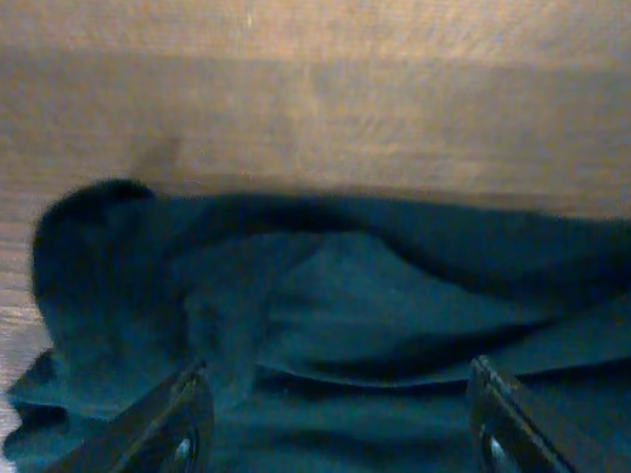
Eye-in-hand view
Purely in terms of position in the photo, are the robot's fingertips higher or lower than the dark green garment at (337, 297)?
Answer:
In the photo, the robot's fingertips appear lower than the dark green garment at (337, 297).
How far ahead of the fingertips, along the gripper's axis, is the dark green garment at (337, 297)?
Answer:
6.2 centimetres along the approach axis.
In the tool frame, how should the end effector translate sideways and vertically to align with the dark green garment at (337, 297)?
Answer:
The gripper should go 0.1 centimetres to the left and 2.3 centimetres down.
